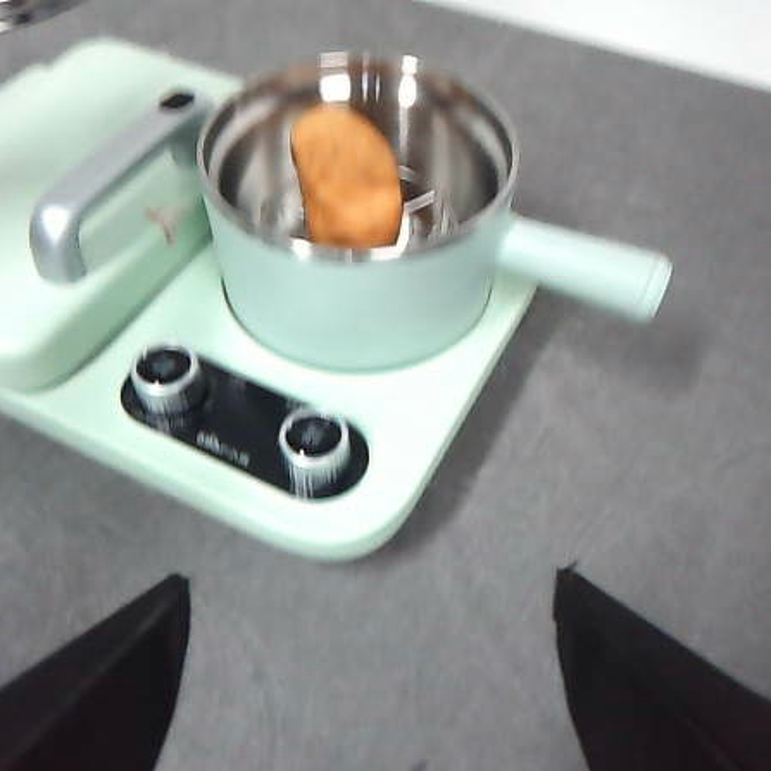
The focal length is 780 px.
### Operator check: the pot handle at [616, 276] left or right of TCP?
Right.

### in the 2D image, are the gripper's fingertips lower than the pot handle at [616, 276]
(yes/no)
Yes.

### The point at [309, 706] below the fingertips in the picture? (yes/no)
Yes.

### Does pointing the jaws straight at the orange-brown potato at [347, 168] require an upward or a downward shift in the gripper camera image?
Up.

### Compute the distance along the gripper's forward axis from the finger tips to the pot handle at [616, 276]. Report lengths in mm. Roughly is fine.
258 mm.

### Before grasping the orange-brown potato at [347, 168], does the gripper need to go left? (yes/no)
Yes.

